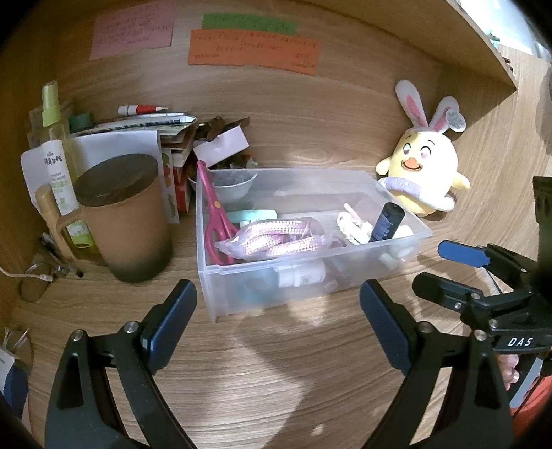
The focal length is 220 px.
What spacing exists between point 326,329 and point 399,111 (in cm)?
44.7

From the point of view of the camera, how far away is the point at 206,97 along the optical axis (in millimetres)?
287

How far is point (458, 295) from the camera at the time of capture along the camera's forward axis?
95 millimetres

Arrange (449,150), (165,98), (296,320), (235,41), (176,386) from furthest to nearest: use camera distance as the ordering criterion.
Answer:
(449,150) > (165,98) > (235,41) > (296,320) > (176,386)

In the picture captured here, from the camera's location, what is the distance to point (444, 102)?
0.307 metres

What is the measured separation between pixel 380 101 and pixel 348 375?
1.487 feet

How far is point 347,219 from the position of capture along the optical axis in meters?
0.314

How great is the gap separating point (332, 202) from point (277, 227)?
0.213m

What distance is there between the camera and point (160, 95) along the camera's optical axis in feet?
0.857

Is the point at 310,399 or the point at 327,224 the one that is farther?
the point at 327,224

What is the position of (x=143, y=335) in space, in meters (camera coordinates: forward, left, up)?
(0.064, 0.051, -0.042)

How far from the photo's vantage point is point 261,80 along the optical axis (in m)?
0.291

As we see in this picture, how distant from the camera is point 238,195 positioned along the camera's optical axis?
11.50 inches

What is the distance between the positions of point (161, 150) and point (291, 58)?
0.809 feet

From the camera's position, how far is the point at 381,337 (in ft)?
0.262

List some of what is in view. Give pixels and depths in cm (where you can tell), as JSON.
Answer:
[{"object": "pink pouch", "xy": [275, 239], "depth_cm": 16.1}, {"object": "black tube", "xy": [387, 222], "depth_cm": 21.3}, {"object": "clear bin", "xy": [404, 241]}]

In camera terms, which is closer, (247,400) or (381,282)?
(247,400)

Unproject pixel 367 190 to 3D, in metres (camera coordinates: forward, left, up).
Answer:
(0.323, -0.145, 0.055)
